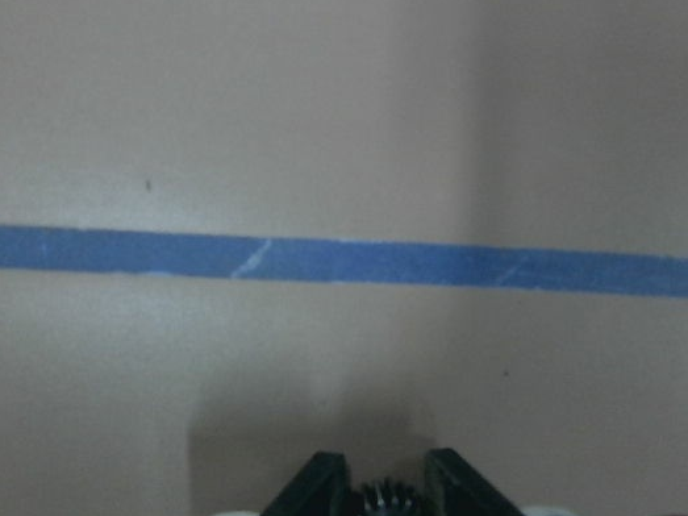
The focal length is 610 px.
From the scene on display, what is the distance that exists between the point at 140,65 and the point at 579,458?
14.2 cm

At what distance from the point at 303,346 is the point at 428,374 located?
0.031m

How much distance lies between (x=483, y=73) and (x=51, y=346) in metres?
0.120

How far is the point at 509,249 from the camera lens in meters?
0.147

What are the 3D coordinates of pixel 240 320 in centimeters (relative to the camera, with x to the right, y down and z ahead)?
(-2.5, 1.5, 14.5)

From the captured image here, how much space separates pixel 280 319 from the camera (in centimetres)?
14.5

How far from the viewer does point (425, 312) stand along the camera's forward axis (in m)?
0.147

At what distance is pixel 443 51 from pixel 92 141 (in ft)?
0.273

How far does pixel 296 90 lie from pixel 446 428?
0.089 meters

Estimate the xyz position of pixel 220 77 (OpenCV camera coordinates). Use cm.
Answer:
(-2.8, -4.1, 13.9)

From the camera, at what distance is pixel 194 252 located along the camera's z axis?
0.467 ft

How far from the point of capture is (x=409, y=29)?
5.53 inches

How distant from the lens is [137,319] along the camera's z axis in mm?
143

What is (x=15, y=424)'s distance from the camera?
144mm

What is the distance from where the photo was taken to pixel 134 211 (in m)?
0.141

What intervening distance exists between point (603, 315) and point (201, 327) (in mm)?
97

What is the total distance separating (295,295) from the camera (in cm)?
14.5

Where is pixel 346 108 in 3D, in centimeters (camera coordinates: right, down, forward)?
(0.1, -3.5, 14.1)
